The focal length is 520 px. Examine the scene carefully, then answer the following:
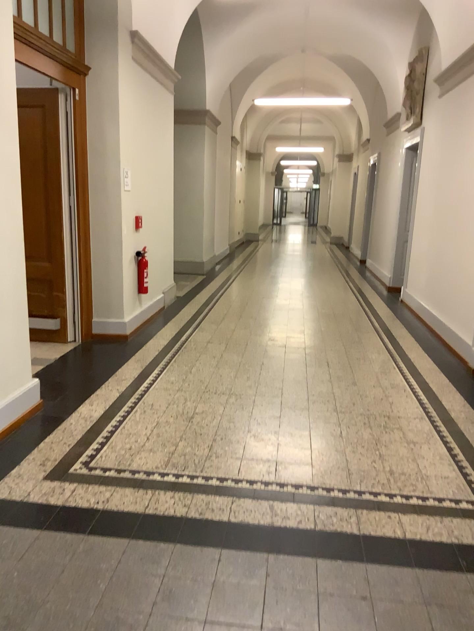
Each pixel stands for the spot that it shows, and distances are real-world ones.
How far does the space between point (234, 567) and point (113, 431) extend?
1439 mm

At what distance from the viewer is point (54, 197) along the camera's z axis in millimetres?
4980

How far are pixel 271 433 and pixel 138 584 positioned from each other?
149 centimetres

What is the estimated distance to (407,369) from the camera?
15.4 ft

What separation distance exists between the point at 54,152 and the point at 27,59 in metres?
1.14

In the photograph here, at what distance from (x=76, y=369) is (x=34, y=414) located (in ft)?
2.99

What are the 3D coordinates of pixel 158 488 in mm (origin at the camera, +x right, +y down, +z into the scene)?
(-401, 923, 2695)

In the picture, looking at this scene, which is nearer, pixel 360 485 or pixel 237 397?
pixel 360 485

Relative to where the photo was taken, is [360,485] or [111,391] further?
[111,391]

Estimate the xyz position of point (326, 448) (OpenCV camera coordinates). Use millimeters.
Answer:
(545, 851, 3182)

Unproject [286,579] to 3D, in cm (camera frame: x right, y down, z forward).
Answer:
(20, 107, 208)

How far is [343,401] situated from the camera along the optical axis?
3.93 m

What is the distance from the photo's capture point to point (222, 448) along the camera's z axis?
3139 mm

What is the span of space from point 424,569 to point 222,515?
90 centimetres

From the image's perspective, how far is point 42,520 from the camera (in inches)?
94.1

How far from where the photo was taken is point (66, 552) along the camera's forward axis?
219 centimetres

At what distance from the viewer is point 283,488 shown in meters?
2.73

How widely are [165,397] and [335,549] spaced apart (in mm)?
1942

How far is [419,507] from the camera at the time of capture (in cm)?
259

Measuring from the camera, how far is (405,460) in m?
3.07
